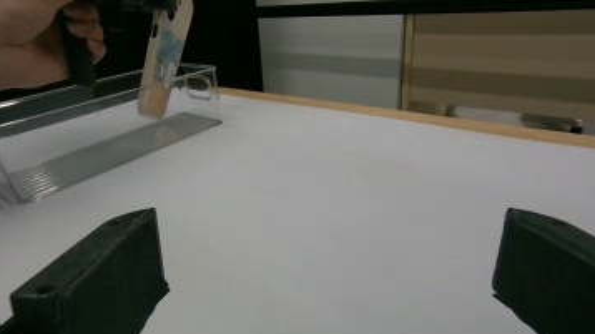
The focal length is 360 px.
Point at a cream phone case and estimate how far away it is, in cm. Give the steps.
Location: (170, 24)
Edges: (147, 53), (178, 60)
Apparent size = √((178 - 147)² + (60 - 53)²) = 32 px
Physical size ≈ 3.7 cm
Depth = focal length · physical size / apparent size = 360 · 3.7 / 32 = 41.6 cm
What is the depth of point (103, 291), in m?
0.07
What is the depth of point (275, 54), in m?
1.77
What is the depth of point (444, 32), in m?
1.31
